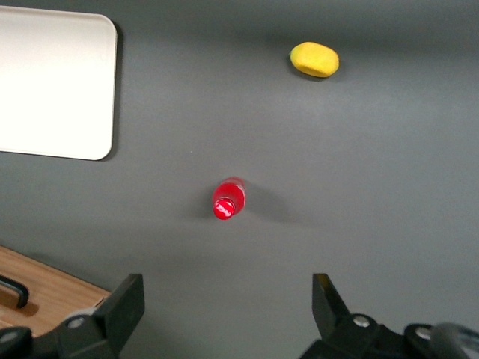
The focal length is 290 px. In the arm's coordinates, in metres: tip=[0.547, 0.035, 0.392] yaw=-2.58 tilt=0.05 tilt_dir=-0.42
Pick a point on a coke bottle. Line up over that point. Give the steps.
Coke bottle: at (228, 199)
Where the gripper would land: (243, 197)
Offset right in the image ≈ -0.018 m
Offset up in the image ≈ 0.005 m
Image right, in the arm's axes = (cos(yaw), sin(yaw)) = (cos(-2.58), sin(-2.58)) = (-0.846, -0.533)
Image up, in the arm's axes = (-sin(yaw), cos(yaw)) = (0.533, -0.846)
Move = offset right × image right + offset up × image up = -0.018 × (-0.846, -0.533) + 0.005 × (0.533, -0.846) = (0.018, 0.005) m
Target = tip + move = (0.547, 0.035) + (0.018, 0.005) = (0.565, 0.040) m
Length of the move = √(0.018² + 0.005²) = 0.019 m
Lined up already (within 0.02 m)? 0.019 < 0.02, so yes
